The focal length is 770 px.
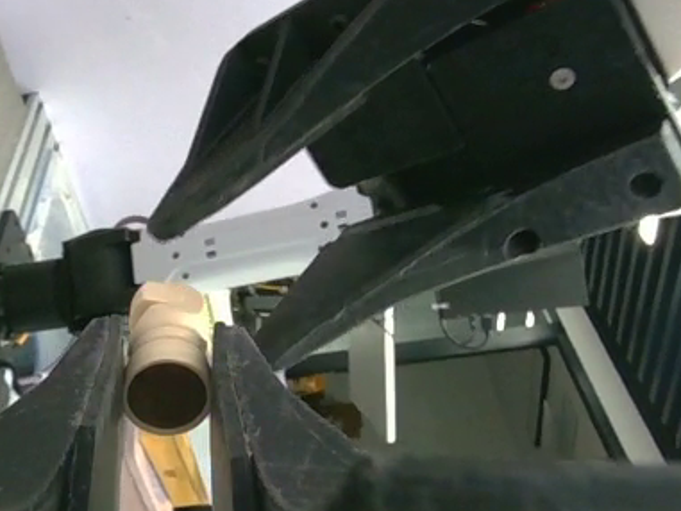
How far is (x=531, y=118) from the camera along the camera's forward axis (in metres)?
0.23

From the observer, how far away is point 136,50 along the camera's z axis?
0.84 m

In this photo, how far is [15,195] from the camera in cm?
73.3

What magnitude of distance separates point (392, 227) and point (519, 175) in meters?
0.04

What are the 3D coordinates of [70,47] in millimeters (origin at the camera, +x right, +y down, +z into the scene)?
(-299, -233, 816)

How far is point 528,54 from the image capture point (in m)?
0.21

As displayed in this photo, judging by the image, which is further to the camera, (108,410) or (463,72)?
(463,72)

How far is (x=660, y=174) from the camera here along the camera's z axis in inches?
8.37

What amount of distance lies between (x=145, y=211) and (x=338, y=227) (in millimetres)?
465

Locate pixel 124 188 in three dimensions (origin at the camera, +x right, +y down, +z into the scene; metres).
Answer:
(-0.276, -0.086, 0.955)

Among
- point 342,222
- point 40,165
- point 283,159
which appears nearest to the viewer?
point 283,159

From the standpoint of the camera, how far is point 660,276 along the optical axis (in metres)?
3.84

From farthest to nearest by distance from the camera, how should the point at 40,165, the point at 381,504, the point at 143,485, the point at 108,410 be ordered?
1. the point at 143,485
2. the point at 40,165
3. the point at 108,410
4. the point at 381,504

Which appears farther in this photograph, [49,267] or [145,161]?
[145,161]

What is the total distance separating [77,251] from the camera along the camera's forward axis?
24.52 inches

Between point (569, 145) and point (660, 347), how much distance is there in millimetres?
3946

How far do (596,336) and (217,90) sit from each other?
4430mm

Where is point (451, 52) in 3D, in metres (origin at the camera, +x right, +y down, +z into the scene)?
(0.029, -0.056, 0.220)

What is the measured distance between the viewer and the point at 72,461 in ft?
0.24

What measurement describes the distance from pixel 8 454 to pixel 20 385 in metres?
0.65

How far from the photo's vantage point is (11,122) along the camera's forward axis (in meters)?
0.76

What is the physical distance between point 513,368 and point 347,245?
482.7cm

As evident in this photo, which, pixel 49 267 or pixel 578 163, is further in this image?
pixel 49 267
